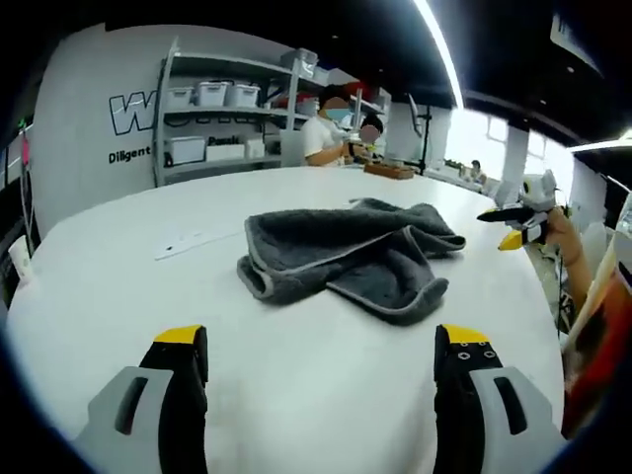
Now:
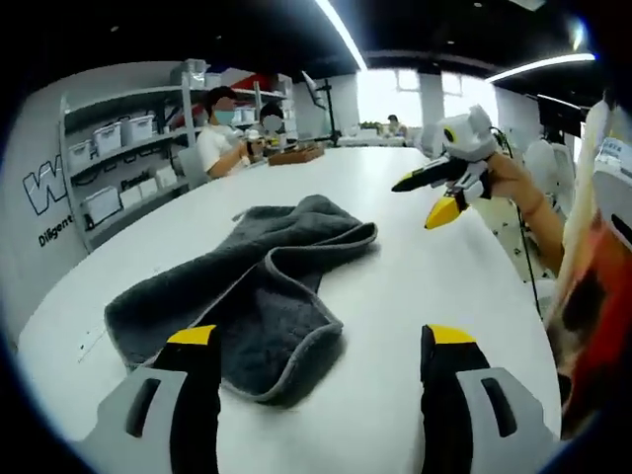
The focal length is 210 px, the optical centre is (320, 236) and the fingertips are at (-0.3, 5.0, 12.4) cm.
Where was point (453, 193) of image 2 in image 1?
[521, 229]
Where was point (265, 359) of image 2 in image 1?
[394, 292]
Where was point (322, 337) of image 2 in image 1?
[439, 286]
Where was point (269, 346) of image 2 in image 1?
[400, 284]
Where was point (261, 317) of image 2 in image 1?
[392, 266]
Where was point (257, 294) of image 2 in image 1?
[389, 252]
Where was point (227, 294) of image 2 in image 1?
[370, 244]
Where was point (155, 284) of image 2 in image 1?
[307, 216]
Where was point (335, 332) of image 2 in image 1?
[444, 287]
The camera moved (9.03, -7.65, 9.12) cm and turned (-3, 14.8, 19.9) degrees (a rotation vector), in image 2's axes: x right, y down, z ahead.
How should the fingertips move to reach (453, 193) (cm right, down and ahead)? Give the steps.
In image 1: (521, 229)
Lens distortion: too large to triangulate
Depth by eye ≈ 21.9 cm
Right of the camera ≈ 16.6 cm
Down from the camera ≈ -5.4 cm
From the fingertips = (right, down, depth) - fingertips = (16.6, -5.4, 21.9) - (-0.3, 5.0, 12.4) = (16.9, -10.4, 9.5) cm
Between the fingers? no
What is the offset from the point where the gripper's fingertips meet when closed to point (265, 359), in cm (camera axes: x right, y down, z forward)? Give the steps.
In image 1: (394, 292)
Lens distortion: too large to triangulate
Depth by eye ≈ 15.2 cm
Right of the camera ≈ -4.7 cm
Down from the camera ≈ 10.5 cm
From the fingertips = (right, down, depth) - fingertips = (-4.7, 10.5, 15.2) - (-0.3, 5.0, 12.4) = (-4.4, 5.5, 2.8) cm
Between the fingers? no
